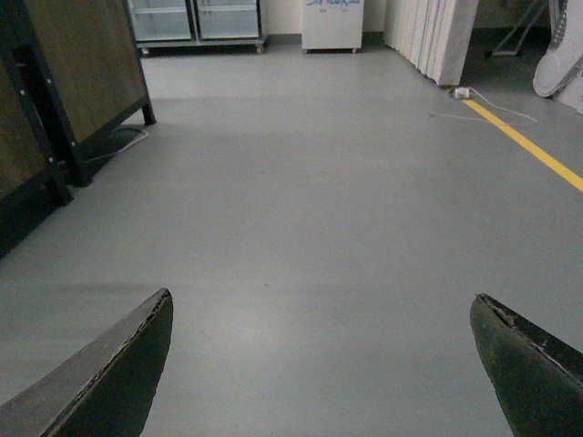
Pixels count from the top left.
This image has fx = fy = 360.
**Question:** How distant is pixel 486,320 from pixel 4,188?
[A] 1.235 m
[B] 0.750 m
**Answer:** A

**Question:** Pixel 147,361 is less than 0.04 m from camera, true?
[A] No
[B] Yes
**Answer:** A

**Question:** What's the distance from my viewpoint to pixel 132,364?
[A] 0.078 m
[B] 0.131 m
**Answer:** A

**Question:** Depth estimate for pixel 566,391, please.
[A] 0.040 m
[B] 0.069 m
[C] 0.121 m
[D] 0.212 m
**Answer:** B

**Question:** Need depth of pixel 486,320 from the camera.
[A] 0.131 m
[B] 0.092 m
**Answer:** B

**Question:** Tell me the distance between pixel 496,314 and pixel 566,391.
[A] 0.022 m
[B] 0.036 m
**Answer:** A

